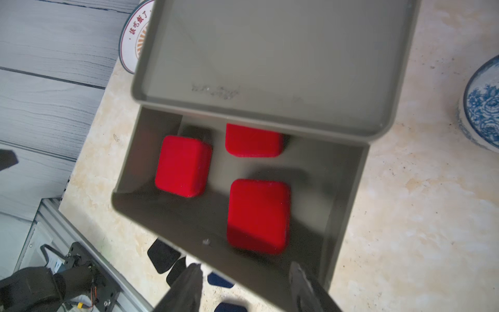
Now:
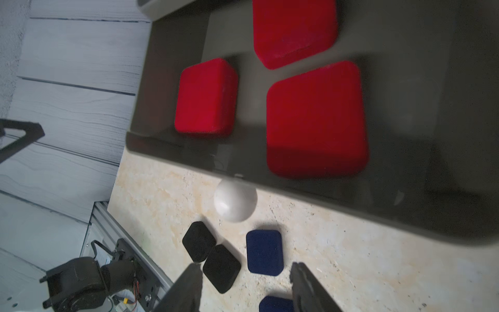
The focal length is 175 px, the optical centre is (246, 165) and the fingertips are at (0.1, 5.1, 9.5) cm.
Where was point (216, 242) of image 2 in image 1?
[180, 256]
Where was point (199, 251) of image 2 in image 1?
[164, 263]
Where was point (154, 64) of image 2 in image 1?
[144, 133]
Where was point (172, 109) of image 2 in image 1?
[156, 166]
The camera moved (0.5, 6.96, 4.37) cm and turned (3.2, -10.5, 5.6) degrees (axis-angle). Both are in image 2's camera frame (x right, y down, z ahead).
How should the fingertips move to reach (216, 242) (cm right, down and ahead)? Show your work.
Match in image 1: (180, 256)
Lens distortion: small, but non-square pixels can throw off triangulation
Depth ≈ 32.2 cm
Right of the camera ≈ -5.6 cm
Down from the camera ≈ 13.1 cm
Offset = (right, down, depth) − fingertips = (-5.6, 13.1, 32.2) − (0.1, 5.1, 9.5) = (-5.7, 8.0, 22.7) cm
Between the fingers? no
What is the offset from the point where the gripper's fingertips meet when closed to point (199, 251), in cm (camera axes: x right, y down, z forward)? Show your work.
Match in image 1: (164, 263)
Lens distortion: small, but non-square pixels can throw off triangulation
Depth ≈ 32.3 cm
Right of the camera ≈ -8.7 cm
Down from the camera ≈ 14.7 cm
Offset = (right, down, depth) − fingertips = (-8.7, 14.7, 32.3) − (0.1, 5.1, 9.5) = (-8.8, 9.6, 22.8) cm
Between the fingers? no
